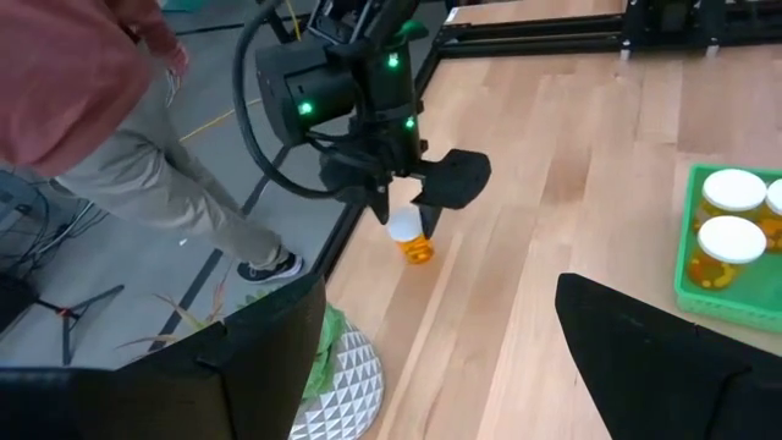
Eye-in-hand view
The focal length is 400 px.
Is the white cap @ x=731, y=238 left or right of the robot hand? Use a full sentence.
To reach the white cap @ x=731, y=238, the hand has to go right.
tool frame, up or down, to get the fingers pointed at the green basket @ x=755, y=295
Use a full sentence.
In the gripper frame, the vertical direction toward the green basket @ x=755, y=295 is down.
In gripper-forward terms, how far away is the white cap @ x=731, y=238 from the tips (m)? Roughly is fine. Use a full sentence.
Only counting the approach direction, the white cap @ x=731, y=238 is forward of the fingertip plane by 0.22 m.
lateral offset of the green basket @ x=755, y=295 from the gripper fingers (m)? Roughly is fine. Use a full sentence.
Measured left/right from the fingertips, the green basket @ x=755, y=295 sits 0.33 m to the right.
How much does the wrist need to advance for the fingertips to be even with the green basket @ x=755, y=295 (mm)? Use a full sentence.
The forward offset of the green basket @ x=755, y=295 from the gripper's fingertips along the gripper's pointing direction is 230 mm.
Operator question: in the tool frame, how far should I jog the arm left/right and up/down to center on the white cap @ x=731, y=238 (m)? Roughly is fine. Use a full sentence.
To line the gripper up with the white cap @ x=731, y=238 in its own frame, it should move 0.28 m to the right and 0.07 m down.
